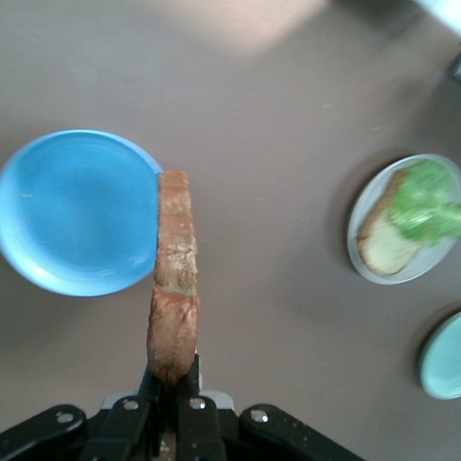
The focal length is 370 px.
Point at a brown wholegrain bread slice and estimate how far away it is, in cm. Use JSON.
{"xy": [172, 321], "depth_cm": 13.2}
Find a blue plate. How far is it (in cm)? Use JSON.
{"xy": [74, 197], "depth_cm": 43.4}
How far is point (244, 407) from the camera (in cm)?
62.2
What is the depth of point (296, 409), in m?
0.655
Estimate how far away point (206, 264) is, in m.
0.516
